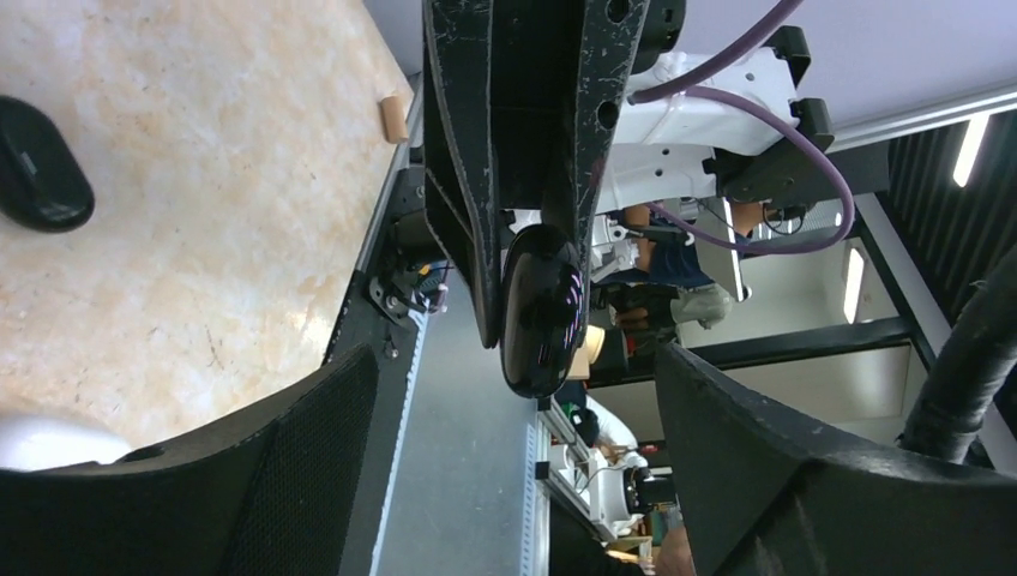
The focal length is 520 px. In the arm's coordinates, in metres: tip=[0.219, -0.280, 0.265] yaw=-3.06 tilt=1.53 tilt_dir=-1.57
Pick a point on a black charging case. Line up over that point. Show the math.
Black charging case: pixel (47, 198)
Spot straight below the gripper: (517, 355)
Offset right in the picture ≈ -0.051 m
Offset up in the picture ≈ 0.108 m
Picture right, in the arm's axes = (cos(yaw), sin(yaw)) = (cos(-3.06), sin(-3.06)) = (-0.997, -0.082)
Picture up, in the arm's axes = (-sin(yaw), cos(yaw)) = (0.082, -0.997)
Move = offset right × picture right + offset up × picture up = -0.051 × (-0.997, -0.082) + 0.108 × (0.082, -0.997) = (0.060, -0.103) m
Target = tip + move = (0.219, -0.280) + (0.060, -0.103) = (0.279, -0.383) m
Length of the move = √(0.060² + (-0.103)²) = 0.119 m
Lined up already (within 0.02 m)? 0.119 ≥ 0.02, so no
